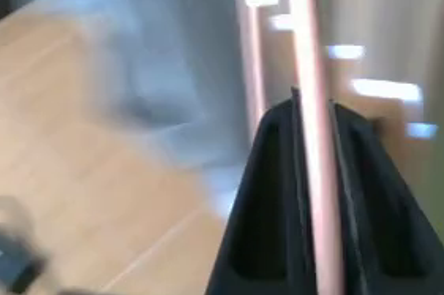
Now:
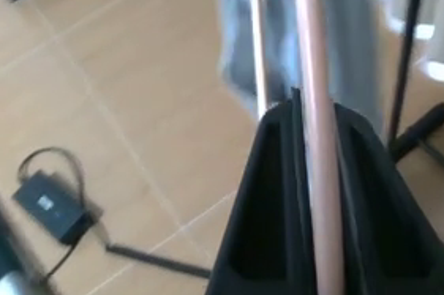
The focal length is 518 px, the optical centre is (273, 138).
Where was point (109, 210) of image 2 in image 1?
[58, 255]
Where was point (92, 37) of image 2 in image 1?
[27, 84]
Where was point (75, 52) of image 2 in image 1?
[11, 101]
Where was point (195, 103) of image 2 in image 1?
[135, 140]
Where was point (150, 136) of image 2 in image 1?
[93, 177]
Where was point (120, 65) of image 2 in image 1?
[58, 110]
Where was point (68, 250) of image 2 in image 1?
out of view
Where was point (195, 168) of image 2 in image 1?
[140, 204]
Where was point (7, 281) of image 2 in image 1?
out of view
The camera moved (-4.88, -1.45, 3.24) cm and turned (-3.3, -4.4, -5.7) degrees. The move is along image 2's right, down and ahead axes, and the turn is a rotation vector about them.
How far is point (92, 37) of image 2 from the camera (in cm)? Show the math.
Match in image 1: (27, 84)
Lens distortion: small
Without the rotation = (27, 84) rotated by (3.3, 4.4, 5.7) degrees = (80, 34)
Shift in x = 80 - 92 = -12 px
Pixels from centre = 80 - 273 = -193 px
Depth = (focal length * move right - pixels from centre * move ahead) / shift = (518 * (-4.88) - (-193) * 3.24) / (-12) = (-2527.84 - (-625.32)) / (-12) = -1902.52 / (-12) = 158.5 cm
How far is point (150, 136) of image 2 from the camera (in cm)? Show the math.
Match in image 1: (93, 177)
Lens distortion: small
Without the rotation = (93, 177) rotated by (3.3, 4.4, 5.7) degrees = (135, 131)
Shift in x = 135 - 150 = -15 px
Pixels from centre = 135 - 273 = -138 px
Depth = (focal length * move right - pixels from centre * move ahead) / shift = (518 * (-4.88) - (-138) * 3.24) / (-15) = (-2527.84 - (-447.12)) / (-15) = -2080.72 / (-15) = 138.7 cm
